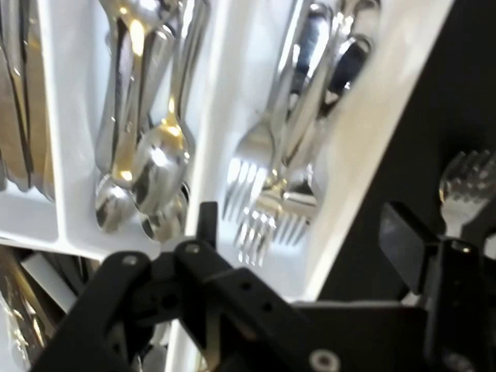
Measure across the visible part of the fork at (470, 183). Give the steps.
True size: about 4.0 cm
Edge pixels: (450, 162), (489, 203)
Apparent size = sqrt((489 - 450)^2 + (203 - 162)^2) = 57 px
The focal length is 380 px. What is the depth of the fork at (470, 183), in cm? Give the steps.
Distance = focal length * true size / apparent size = 380 * 4.0 / 57 = 26.7 cm
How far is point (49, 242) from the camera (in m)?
0.277
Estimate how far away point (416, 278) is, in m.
0.134
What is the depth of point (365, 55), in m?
0.219
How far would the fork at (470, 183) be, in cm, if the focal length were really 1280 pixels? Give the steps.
Distance = focal length * true size / apparent size = 1280 * 4.0 / 57 = 89.8 cm
